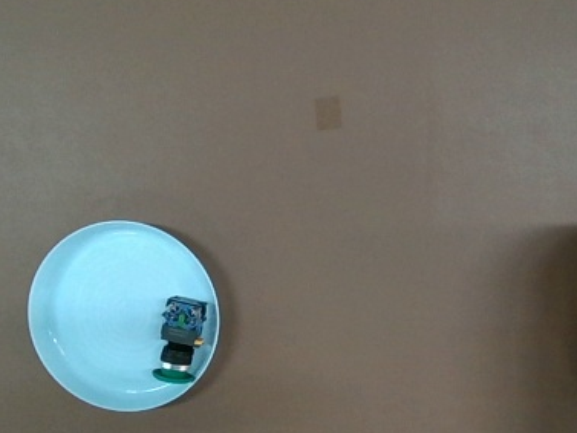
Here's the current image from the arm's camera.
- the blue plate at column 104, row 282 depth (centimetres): 57.8
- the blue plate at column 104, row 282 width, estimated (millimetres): 185
